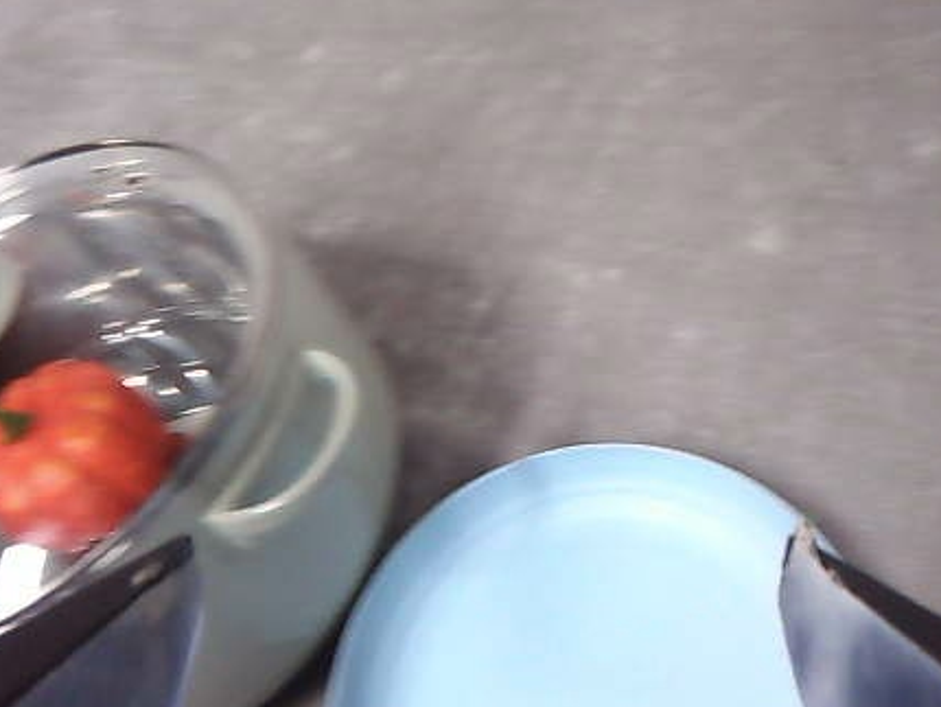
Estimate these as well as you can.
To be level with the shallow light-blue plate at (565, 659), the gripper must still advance 198 millimeters.
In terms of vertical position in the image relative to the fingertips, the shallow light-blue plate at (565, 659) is further down.
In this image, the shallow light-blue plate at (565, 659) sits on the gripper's right.
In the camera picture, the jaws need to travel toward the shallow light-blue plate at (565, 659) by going down.
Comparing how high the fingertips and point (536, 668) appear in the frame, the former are higher.
